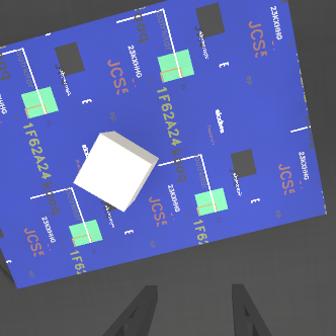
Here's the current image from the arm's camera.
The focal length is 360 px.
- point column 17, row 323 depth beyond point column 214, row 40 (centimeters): 6
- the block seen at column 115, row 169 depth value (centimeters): 18
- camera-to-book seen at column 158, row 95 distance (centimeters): 20
